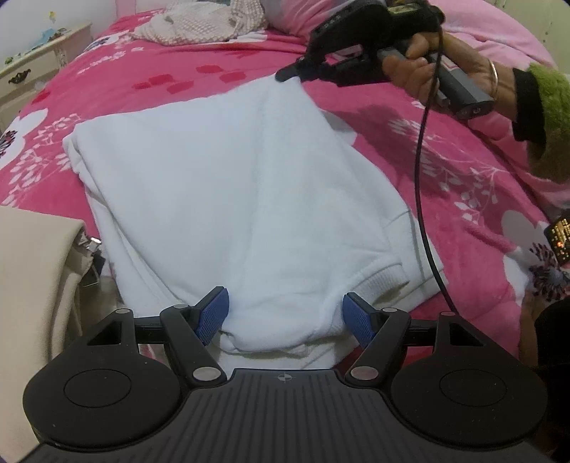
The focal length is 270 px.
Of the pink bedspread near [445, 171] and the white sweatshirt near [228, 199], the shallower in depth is the white sweatshirt.
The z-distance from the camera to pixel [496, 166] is thirty-three centimetres.
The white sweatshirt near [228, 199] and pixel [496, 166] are forty-two centimetres apart.
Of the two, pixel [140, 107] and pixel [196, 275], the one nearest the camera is pixel [196, 275].
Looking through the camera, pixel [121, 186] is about seventeen centimetres away.
